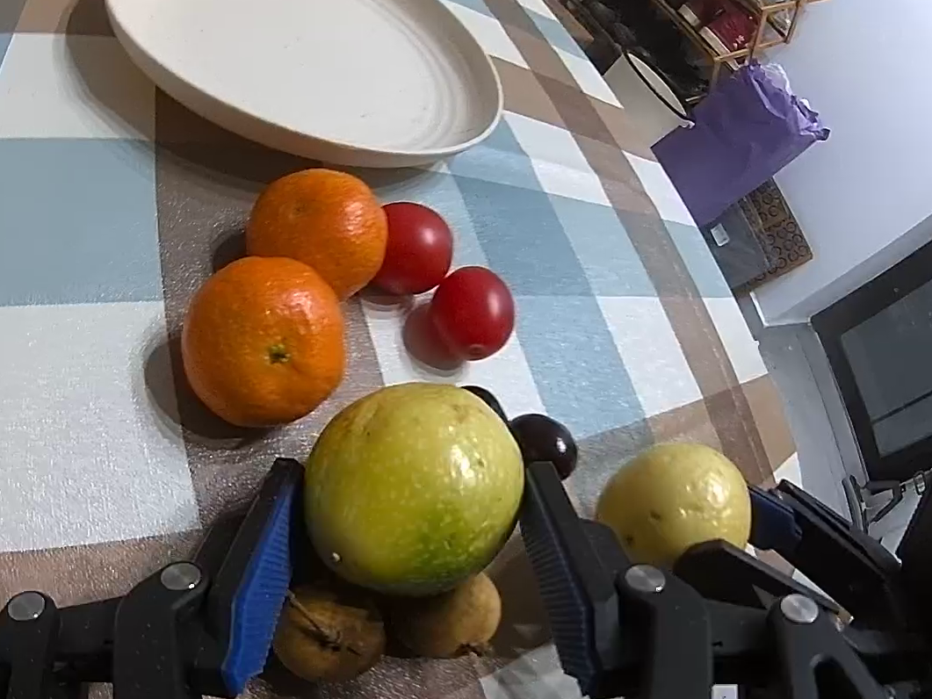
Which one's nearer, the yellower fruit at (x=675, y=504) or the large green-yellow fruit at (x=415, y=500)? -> The nearer one is the large green-yellow fruit.
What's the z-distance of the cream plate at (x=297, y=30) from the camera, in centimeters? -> 22.9 cm or so.
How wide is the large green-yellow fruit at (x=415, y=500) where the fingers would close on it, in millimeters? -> Maybe 45 mm.
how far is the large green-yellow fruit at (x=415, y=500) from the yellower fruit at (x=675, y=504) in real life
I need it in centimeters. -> About 7.4 cm.
